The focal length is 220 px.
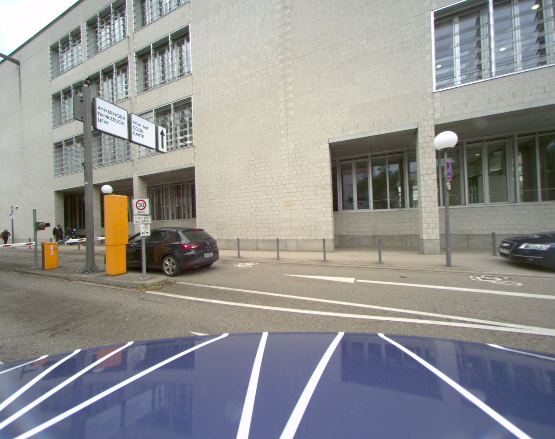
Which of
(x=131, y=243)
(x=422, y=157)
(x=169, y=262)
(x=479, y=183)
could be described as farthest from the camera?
(x=479, y=183)

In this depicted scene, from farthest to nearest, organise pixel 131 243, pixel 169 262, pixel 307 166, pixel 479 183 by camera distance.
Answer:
pixel 479 183, pixel 307 166, pixel 131 243, pixel 169 262

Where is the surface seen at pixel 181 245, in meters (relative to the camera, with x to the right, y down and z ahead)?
(-2.74, 0.73, 6.23)

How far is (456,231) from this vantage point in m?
10.4

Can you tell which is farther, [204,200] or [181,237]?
[204,200]

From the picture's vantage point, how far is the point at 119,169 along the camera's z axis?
49.5ft

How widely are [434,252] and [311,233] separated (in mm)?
4577

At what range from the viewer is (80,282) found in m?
5.87

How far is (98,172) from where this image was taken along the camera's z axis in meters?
16.0

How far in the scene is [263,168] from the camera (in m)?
11.0

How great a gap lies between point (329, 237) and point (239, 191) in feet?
16.6

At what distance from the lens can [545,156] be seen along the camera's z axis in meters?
11.9

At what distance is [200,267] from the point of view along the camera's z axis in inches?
252

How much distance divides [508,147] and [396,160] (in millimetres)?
4153

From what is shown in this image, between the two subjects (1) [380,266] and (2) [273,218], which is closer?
(1) [380,266]

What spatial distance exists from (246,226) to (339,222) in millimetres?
4970

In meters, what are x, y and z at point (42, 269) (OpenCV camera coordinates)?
(-9.08, 1.92, 8.17)

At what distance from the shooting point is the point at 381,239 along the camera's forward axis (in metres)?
11.5

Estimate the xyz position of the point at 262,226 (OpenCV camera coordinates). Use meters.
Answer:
(-0.77, 0.33, 11.06)

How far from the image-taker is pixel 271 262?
9446mm

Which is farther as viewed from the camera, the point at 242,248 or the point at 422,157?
the point at 242,248

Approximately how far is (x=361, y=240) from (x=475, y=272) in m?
5.04

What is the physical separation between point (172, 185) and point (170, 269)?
13112mm
